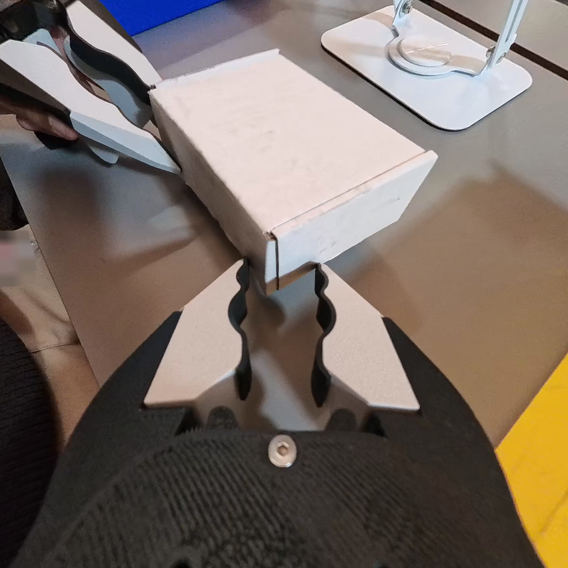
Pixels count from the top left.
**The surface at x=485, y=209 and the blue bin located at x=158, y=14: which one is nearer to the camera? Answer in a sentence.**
The surface at x=485, y=209 is the nearer one.

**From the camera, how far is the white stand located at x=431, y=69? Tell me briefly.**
28.2 centimetres, roughly.

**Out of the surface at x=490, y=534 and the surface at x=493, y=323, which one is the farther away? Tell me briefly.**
The surface at x=493, y=323.

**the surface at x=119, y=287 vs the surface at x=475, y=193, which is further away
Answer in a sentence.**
The surface at x=475, y=193 is deeper.

